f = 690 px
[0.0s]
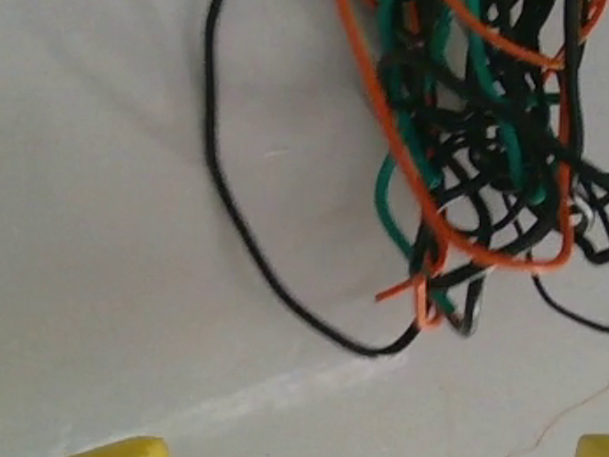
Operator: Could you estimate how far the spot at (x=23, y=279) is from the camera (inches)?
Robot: 5.3 inches
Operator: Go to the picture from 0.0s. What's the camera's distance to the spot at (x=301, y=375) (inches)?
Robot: 6.3 inches
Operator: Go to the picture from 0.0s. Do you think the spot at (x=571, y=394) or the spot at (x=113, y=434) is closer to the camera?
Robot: The spot at (x=113, y=434)
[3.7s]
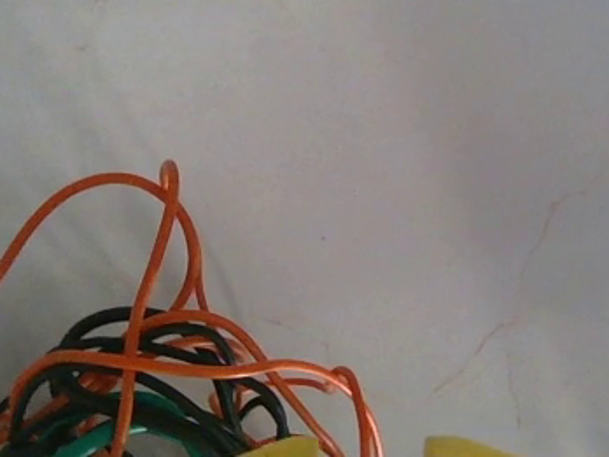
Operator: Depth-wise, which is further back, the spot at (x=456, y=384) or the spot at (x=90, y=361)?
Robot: The spot at (x=456, y=384)
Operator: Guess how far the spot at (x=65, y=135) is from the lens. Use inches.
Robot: 5.8 inches
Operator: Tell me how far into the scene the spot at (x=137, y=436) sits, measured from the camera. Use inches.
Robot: 6.2 inches
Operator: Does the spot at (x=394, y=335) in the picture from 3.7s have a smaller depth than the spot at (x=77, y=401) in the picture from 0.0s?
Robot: Nope
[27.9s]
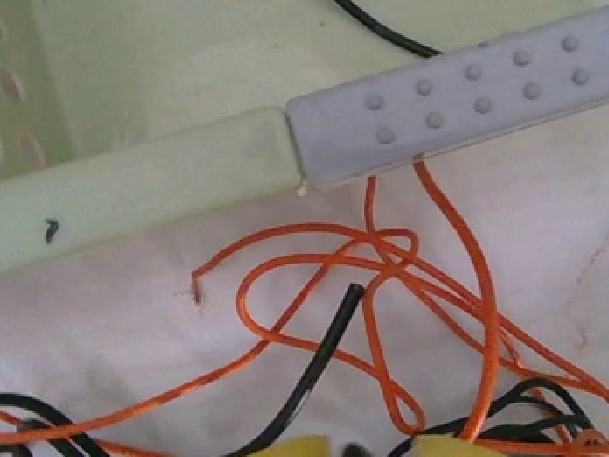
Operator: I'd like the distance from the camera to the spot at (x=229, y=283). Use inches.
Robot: 6.6 inches
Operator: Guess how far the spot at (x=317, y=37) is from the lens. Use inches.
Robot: 6.5 inches
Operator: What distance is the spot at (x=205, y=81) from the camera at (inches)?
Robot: 6.5 inches
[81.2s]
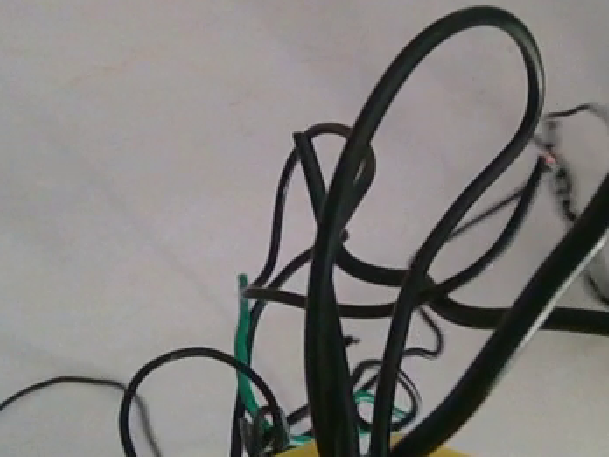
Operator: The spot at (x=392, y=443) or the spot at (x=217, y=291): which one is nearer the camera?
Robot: The spot at (x=392, y=443)
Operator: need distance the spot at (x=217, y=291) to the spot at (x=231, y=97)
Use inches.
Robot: 3.2 inches
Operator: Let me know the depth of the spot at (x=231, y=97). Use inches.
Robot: 11.2 inches
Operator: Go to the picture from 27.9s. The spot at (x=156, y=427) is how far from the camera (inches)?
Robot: 6.6 inches
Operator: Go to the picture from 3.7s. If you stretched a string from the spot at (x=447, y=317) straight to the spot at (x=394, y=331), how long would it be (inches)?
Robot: 0.9 inches
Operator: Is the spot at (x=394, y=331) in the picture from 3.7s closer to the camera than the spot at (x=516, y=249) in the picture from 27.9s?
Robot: Nope
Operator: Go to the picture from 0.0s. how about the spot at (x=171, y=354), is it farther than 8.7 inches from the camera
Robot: Nope
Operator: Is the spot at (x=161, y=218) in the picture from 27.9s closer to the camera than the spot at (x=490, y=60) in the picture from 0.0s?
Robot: Yep
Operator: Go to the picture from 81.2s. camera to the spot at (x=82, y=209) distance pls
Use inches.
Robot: 10.0 inches
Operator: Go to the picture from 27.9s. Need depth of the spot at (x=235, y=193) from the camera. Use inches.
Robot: 3.4 inches
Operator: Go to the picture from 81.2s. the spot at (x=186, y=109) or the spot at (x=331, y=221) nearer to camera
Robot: The spot at (x=331, y=221)
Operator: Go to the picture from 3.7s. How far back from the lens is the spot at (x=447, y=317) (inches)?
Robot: 8.3 inches
